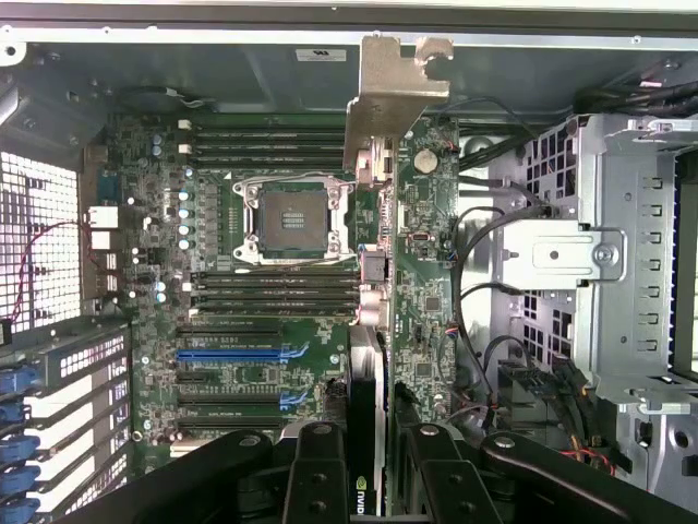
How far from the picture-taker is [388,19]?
0.218 m

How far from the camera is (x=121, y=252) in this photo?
0.363m

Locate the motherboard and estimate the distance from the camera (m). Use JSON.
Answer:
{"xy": [273, 219], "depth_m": 0.369}

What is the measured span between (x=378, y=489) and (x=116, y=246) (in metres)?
0.312

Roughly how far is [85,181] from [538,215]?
0.350 m

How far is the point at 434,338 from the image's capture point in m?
0.378

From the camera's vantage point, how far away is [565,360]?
12.25 inches

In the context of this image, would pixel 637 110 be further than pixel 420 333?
No

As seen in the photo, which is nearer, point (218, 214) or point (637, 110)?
point (637, 110)

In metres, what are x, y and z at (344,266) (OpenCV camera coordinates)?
(-0.003, 0.000, 0.372)

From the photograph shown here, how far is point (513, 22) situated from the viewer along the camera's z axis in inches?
8.74

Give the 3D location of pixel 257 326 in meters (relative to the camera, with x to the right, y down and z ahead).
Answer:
(-0.078, 0.052, 0.372)

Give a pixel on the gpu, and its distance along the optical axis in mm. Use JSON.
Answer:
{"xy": [364, 420], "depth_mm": 129}

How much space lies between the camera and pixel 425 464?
88 millimetres

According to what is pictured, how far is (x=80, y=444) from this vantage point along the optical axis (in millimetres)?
302

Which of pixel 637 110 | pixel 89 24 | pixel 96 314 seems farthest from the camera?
pixel 96 314

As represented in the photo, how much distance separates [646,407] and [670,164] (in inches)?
6.55

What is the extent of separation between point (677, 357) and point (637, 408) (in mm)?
65

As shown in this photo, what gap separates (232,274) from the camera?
369 millimetres
